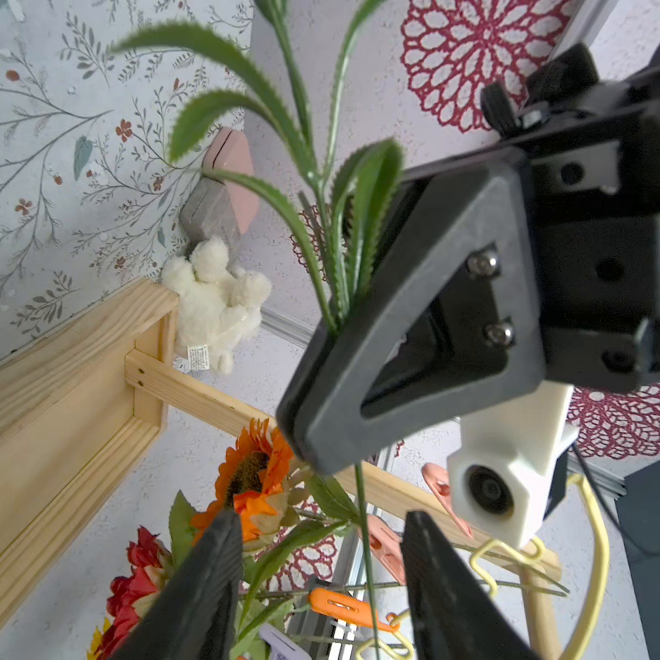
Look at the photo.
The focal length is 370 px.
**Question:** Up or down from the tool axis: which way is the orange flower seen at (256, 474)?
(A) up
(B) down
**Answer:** B

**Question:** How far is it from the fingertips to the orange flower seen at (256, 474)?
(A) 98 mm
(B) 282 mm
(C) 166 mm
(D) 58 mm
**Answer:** C

